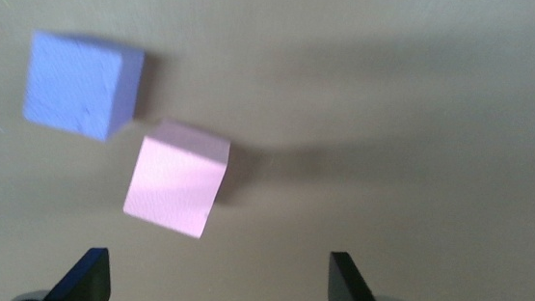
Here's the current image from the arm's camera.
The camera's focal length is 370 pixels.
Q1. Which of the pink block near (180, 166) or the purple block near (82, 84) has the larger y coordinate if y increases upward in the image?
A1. the purple block

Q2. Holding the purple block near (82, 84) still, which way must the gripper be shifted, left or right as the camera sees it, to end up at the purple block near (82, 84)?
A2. left

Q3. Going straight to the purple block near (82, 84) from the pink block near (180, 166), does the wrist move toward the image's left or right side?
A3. left

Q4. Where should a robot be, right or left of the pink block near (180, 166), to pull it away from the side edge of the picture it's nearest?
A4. right

